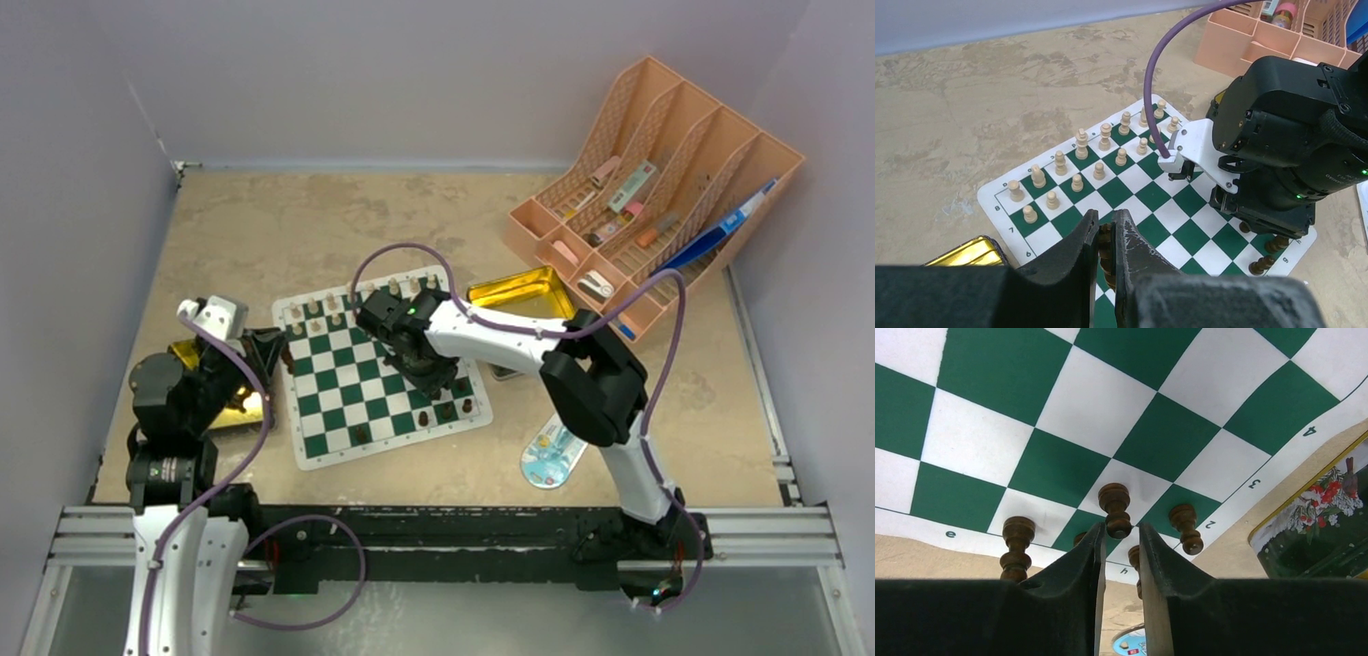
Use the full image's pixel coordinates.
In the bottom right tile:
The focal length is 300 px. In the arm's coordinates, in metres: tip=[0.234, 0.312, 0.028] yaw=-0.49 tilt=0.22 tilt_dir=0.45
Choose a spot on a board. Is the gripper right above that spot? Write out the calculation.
Board: pixel (905, 520)
Going straight down, the gripper lands at: (1122, 527)
Error right in the picture ≈ -0.108 m
Error up in the picture ≈ 0.003 m
Picture right, in the arm's axes = (cos(yaw), sin(yaw)) = (cos(-0.49), sin(-0.49)) = (0.882, -0.471)
Picture up, in the arm's axes = (-sin(yaw), cos(yaw)) = (0.471, 0.882)
Move = error right · picture right + error up · picture up = -0.108 · (0.882, -0.471) + 0.003 · (0.471, 0.882) = (-0.094, 0.054) m
New position = tip + move = (0.234, 0.312) + (-0.094, 0.054) = (0.140, 0.366) m
Length of the move = √((-0.094)² + 0.054²) = 0.108 m
Lined up (within 0.02 m)? 0.108 ≥ 0.02, so no
